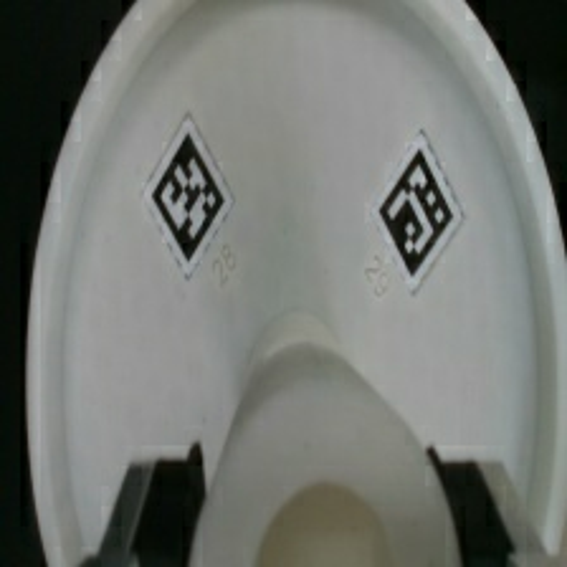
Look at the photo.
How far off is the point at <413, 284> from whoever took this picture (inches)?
6 inches
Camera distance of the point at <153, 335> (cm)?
16 centimetres
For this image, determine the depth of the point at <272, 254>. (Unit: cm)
16 centimetres
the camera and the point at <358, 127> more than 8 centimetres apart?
Yes
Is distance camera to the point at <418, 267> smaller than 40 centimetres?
Yes
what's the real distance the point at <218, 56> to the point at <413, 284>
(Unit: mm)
91 millimetres
